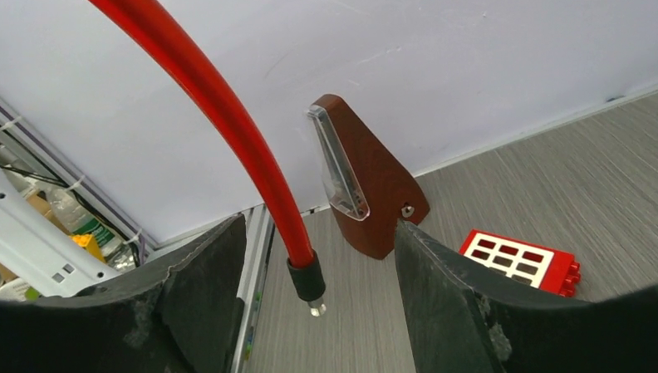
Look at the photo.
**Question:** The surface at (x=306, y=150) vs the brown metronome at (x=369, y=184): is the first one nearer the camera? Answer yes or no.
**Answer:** No

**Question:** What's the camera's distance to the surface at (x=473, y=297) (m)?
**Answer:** 0.07 metres

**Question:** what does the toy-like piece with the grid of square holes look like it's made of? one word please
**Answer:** plastic

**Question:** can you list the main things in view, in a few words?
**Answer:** metronome, curved red tube, red and white block, bottle, gripper fingers

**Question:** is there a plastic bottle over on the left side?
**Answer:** yes, there is

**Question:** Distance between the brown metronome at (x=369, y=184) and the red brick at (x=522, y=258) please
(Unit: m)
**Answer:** 0.17 metres

